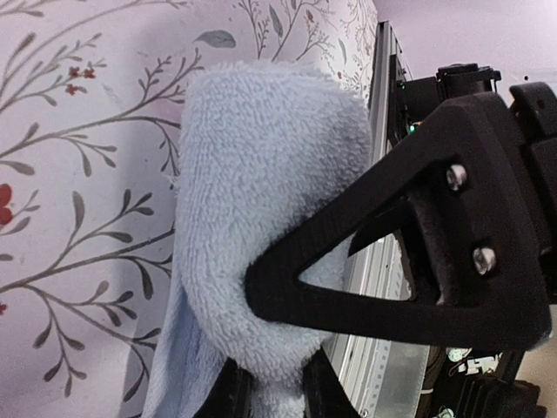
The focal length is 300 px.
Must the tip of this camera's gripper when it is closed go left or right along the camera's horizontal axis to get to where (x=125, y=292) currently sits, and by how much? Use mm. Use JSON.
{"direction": "left", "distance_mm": 49}

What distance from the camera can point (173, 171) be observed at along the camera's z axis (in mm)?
103

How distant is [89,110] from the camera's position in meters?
0.078

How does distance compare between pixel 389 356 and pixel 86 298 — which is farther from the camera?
pixel 389 356

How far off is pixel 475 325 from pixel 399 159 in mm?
42

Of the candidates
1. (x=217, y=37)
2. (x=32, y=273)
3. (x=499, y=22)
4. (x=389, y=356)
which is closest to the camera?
(x=32, y=273)

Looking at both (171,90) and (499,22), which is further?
(499,22)

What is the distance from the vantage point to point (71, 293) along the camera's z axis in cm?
7.0

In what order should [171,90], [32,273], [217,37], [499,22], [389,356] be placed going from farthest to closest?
[499,22], [389,356], [217,37], [171,90], [32,273]

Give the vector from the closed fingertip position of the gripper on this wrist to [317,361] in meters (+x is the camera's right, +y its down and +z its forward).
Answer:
(0.011, -0.008, -0.020)

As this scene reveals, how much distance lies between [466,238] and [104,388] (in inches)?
4.48

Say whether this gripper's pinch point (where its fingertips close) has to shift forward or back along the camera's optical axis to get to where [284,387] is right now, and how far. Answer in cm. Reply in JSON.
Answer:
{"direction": "back", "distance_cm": 2.2}

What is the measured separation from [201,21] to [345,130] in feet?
0.290

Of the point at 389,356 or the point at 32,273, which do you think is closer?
the point at 32,273

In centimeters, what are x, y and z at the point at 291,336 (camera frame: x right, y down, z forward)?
(0.4, 3.6, 7.6)

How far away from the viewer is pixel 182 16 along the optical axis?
0.350 ft

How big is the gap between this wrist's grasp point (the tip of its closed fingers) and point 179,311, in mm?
37

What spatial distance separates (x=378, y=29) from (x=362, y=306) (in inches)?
20.33

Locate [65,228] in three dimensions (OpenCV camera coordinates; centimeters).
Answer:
(-6.1, 0.7, 7.1)

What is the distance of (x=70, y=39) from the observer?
0.229 ft

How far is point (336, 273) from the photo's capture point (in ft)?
0.297

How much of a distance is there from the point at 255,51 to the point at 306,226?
11.4 centimetres

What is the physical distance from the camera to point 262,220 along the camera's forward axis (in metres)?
0.080

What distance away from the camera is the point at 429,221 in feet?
0.235

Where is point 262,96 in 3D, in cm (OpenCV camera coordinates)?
(-0.4, -2.9, 7.7)

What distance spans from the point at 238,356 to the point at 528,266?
2.93 inches

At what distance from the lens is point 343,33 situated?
0.838ft
